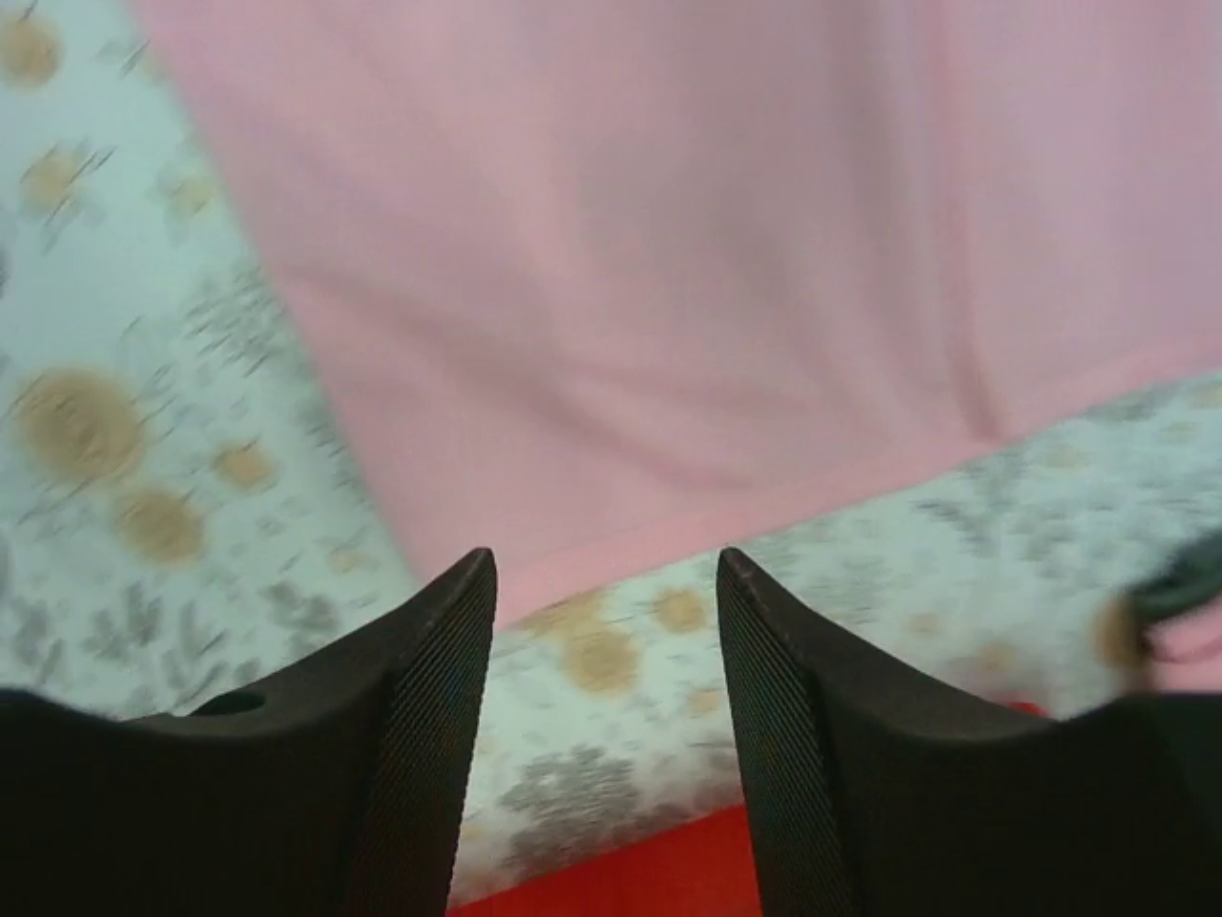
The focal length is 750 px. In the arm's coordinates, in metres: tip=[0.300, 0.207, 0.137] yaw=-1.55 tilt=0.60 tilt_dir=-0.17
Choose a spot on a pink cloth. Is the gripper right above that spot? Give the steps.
Pink cloth: at (652, 281)
Where the gripper would land: (562, 420)
Gap right in the image ~ 0.033 m
Gap up in the image ~ 0.049 m
Image right, in the arm's axes = (cos(yaw), sin(yaw)) = (cos(-1.55), sin(-1.55)) = (0.021, -1.000)
Image up, in the arm's axes = (-sin(yaw), cos(yaw)) = (1.000, 0.021)
Move = gap right * image right + gap up * image up = 0.033 * (0.021, -1.000) + 0.049 * (1.000, 0.021) = (0.050, -0.032) m
Target = tip + move = (0.300, 0.207) + (0.050, -0.032) = (0.350, 0.175) m
Distance to move = sqrt(0.050**2 + (-0.032)**2) = 0.059 m
Lined up (within 0.02 m)? 0.059 >= 0.02, so no
